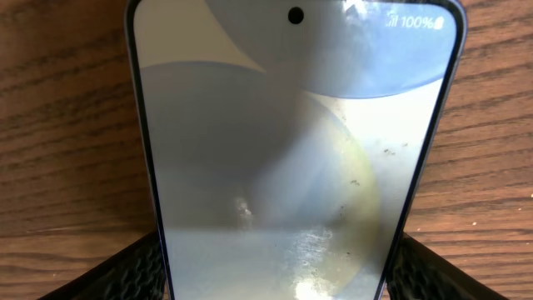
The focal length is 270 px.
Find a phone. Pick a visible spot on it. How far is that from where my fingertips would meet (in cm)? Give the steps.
Where the fingertips would meet: pixel (264, 246), depth ≈ 9.5 cm
Phone: pixel (291, 87), depth ≈ 6.2 cm
Forward = object depth - fingertip depth = 6.2 - 9.5 = -3.3 cm
Right of the fingertips ≈ 0.7 cm
Down from the fingertips ≈ -4.8 cm
Total distance = √(forward² + right² + down²) = √((-3.3)² + 0.7² + (-4.8)²) = 5.9 cm
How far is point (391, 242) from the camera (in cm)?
8.1
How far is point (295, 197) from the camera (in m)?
0.07
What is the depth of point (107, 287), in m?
0.06
